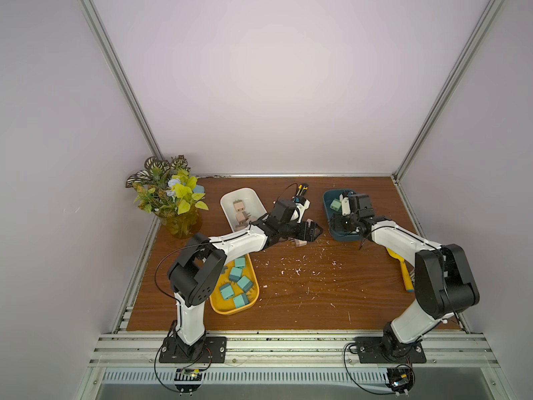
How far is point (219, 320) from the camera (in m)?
0.802
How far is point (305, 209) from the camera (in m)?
0.829
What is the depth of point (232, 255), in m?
0.559
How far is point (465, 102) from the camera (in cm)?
91.6
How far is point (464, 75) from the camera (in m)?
0.842
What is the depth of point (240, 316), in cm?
81.3
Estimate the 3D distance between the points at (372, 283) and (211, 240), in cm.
64.7
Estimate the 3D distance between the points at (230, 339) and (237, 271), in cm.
21.7
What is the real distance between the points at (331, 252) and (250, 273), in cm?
33.6
